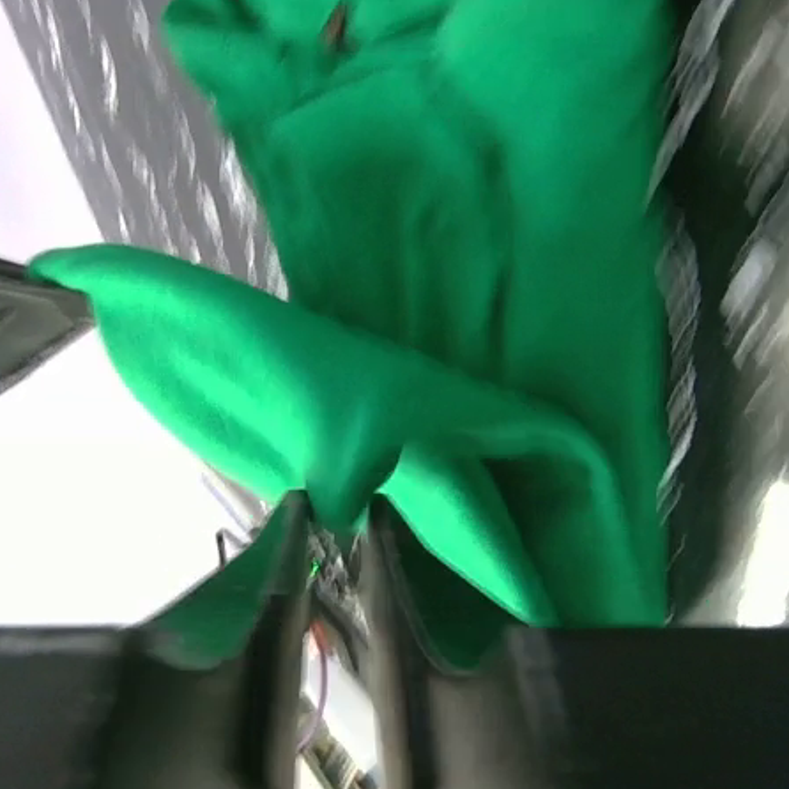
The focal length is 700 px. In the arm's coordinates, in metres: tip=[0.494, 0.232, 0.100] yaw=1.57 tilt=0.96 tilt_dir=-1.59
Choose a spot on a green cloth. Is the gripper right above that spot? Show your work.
Green cloth: at (480, 243)
Where the gripper would land: (455, 429)
Gap right in the picture ≈ -0.039 m (measured in the arm's xy plane; from this camera angle, the point appears right of the landing spot)
Gap up in the picture ≈ 0.012 m
Picture right, in the arm's axes = (cos(yaw), sin(yaw)) = (cos(1.57), sin(1.57)) = (0.001, 1.000)
Picture up, in the arm's axes = (-sin(yaw), cos(yaw)) = (-1.000, 0.001)
Move = gap right × picture right + gap up × picture up = -0.039 × (0.001, 1.000) + 0.012 × (-1.000, 0.001) = (-0.012, -0.039) m
New position = tip + move = (0.494, 0.232) + (-0.012, -0.039) = (0.482, 0.193) m
Length of the move = √((-0.012)² + (-0.039)²) = 0.041 m
Lined up (within 0.02 m)? 0.041 ≥ 0.02, so no
